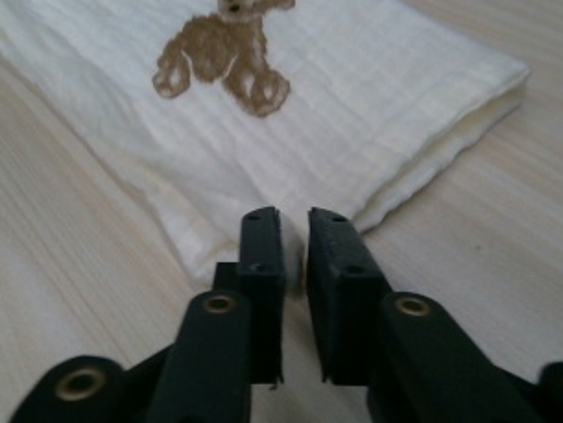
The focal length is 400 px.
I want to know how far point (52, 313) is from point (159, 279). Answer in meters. It comes to 0.036 meters.
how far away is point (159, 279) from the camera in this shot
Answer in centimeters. The depth is 12.8 centimeters.
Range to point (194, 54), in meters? I'd say 0.170 meters.
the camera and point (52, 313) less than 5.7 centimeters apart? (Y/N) N
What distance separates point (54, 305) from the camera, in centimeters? Estimated at 12.6 centimeters.
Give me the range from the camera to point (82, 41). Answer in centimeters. That's 18.0 centimeters.
